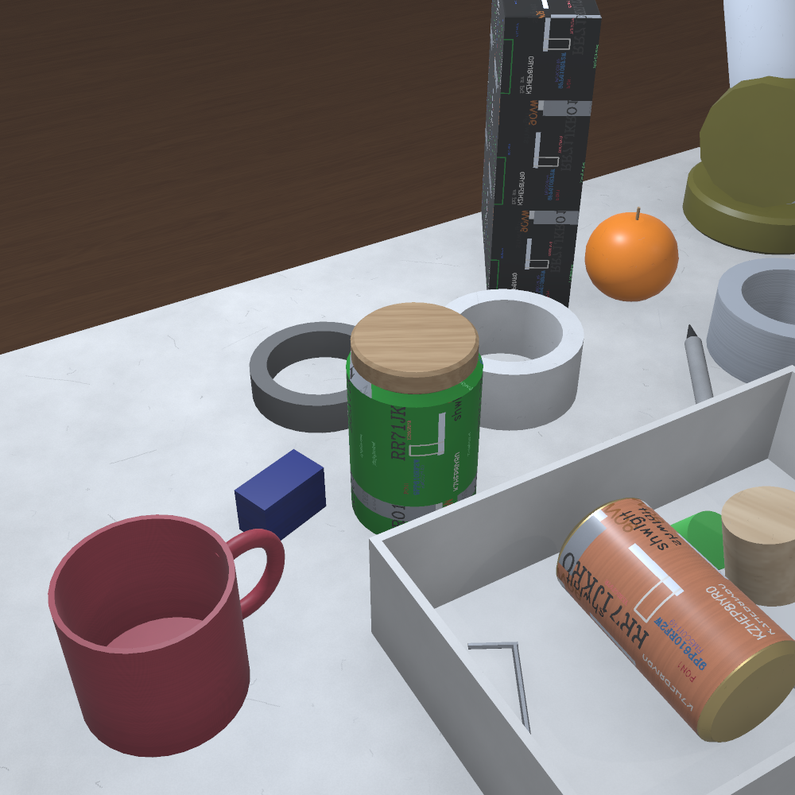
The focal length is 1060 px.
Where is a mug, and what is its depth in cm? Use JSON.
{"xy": [151, 605], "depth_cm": 58.6}
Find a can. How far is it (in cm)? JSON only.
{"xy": [677, 619], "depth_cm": 51.8}
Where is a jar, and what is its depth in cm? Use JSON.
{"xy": [412, 413], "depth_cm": 57.4}
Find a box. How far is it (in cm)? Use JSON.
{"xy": [537, 141], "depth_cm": 75.8}
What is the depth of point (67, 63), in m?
3.313
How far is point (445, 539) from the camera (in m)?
0.570
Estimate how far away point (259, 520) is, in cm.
63.1
